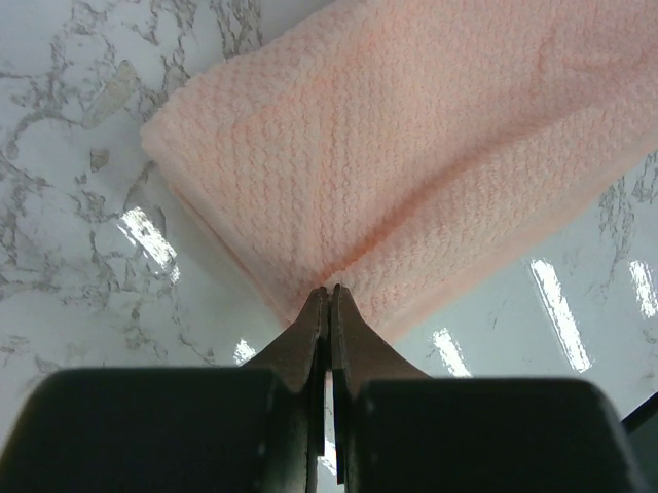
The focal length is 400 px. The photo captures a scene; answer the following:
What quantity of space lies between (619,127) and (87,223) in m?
0.215

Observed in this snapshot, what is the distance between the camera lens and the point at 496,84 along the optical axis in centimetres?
16.1

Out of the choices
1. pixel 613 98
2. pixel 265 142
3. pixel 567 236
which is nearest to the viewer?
pixel 265 142

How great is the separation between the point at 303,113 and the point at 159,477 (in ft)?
0.425

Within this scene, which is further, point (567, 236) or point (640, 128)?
point (567, 236)

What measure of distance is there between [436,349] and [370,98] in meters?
0.123

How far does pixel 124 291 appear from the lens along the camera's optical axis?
0.151m

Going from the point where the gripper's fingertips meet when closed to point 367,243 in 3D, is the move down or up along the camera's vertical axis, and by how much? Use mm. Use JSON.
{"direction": "up", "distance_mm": 20}

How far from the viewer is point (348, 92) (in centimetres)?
14.5

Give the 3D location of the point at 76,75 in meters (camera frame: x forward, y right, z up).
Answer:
(0.130, -0.084, 0.057)

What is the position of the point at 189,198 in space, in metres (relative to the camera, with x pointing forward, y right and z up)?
(0.143, -0.051, 0.018)

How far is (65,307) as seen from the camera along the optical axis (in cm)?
14.6

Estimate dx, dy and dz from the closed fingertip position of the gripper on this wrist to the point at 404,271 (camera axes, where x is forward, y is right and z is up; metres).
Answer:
(0.006, 0.028, 0.010)

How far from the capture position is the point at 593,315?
0.738 ft

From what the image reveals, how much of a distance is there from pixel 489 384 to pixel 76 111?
0.151 m

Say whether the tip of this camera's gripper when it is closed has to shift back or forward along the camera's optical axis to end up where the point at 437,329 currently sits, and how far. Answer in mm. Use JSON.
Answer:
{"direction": "forward", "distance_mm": 47}

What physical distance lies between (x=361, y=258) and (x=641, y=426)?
9.49 inches

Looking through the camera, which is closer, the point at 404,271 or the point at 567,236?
the point at 404,271

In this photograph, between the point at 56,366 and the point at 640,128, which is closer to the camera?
the point at 56,366

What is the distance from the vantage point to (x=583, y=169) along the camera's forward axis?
0.168 m

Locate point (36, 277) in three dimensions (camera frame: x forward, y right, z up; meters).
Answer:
(0.141, -0.106, -0.010)

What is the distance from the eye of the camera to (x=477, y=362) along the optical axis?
0.208m

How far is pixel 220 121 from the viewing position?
133mm

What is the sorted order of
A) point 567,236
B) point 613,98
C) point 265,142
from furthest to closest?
point 567,236 > point 613,98 > point 265,142

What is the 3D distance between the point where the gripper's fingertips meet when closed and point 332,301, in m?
0.016

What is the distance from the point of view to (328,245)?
0.509ft

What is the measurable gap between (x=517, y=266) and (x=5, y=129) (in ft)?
0.707
